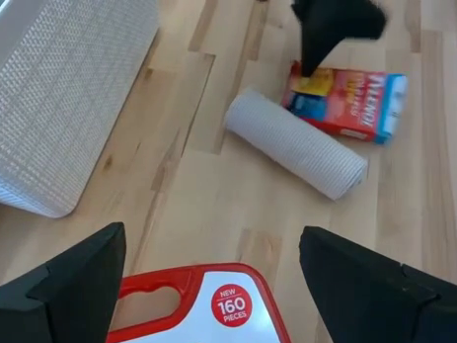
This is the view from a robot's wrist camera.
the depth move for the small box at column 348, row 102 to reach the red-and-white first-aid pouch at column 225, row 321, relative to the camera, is closer
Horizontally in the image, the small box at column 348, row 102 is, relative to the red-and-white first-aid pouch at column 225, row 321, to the right.
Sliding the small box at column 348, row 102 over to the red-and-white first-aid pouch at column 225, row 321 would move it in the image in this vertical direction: down.
